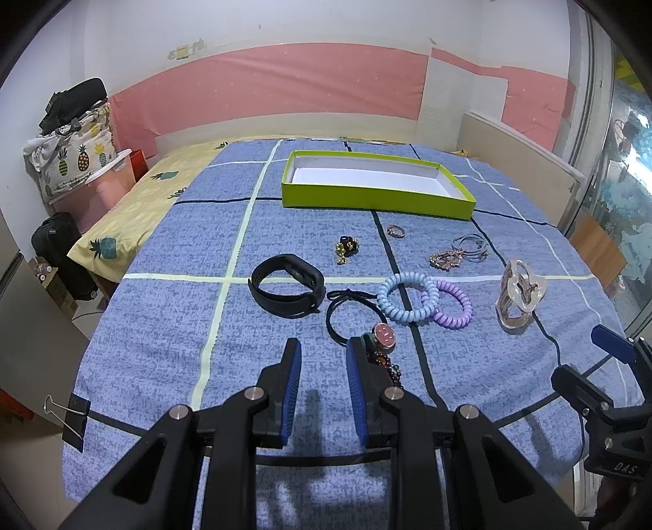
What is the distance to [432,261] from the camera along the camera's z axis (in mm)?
248

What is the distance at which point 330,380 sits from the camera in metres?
0.162

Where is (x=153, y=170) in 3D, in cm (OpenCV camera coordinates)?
(-98.3, -64.0, 111.5)

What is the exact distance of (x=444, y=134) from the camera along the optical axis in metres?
1.285

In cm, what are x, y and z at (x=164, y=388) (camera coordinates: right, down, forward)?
(-11.5, 7.8, 14.3)

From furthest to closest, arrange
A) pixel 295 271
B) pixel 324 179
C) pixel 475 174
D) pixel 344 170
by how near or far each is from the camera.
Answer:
pixel 475 174 > pixel 344 170 > pixel 324 179 > pixel 295 271

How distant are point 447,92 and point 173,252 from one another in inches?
66.06

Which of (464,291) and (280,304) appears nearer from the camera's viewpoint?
(280,304)

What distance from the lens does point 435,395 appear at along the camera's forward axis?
5.96 inches

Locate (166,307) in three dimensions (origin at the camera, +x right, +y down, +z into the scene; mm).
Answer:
(-144, 25, 198)

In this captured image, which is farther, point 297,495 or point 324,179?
point 324,179

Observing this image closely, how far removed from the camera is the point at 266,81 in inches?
42.69

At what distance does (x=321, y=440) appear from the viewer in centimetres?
12.7

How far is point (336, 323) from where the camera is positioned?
0.196m

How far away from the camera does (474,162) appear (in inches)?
21.39

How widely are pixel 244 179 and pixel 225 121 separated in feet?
4.213

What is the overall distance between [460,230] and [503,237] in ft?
0.274

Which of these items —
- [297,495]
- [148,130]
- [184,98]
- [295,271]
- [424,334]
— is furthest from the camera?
[148,130]

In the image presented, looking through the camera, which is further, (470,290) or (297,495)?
(470,290)

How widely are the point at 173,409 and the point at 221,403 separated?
0.091m

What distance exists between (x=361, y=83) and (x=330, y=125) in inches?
13.20

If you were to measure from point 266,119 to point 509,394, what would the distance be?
1.626m

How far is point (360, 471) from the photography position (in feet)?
0.379
